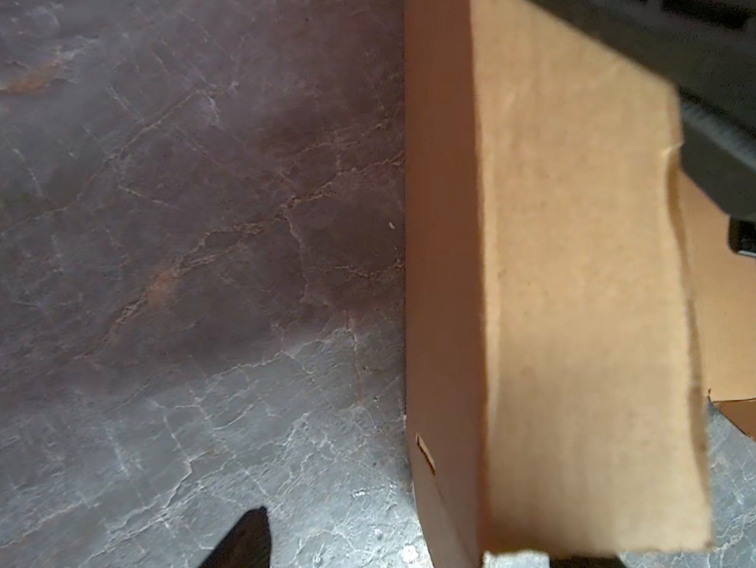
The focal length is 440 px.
The box at (583, 315): offset from the fingertips, in the hand frame?
1. 3.1 cm right, 4.9 cm up, 0.3 cm forward 2. 3.1 cm left, 4.9 cm up, 0.3 cm forward 3. 3.1 cm left, 4.9 cm down, 0.3 cm forward 4. 3.1 cm right, 4.9 cm down, 0.3 cm forward
=> 1. 3.1 cm right, 4.9 cm up, 0.3 cm forward
